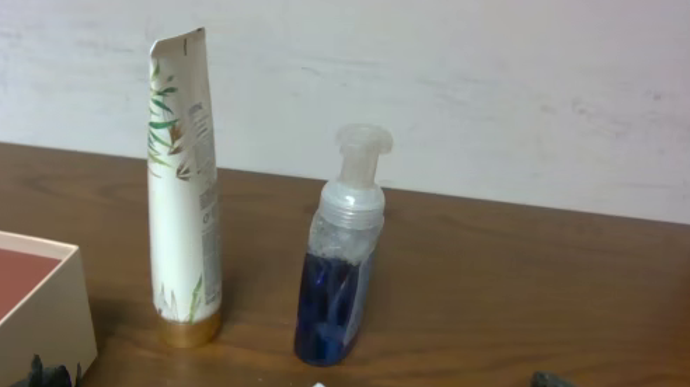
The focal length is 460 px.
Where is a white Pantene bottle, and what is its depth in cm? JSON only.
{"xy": [184, 226], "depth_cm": 27.7}
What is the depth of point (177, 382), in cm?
30.6
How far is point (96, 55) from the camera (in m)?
0.558
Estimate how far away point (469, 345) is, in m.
0.367
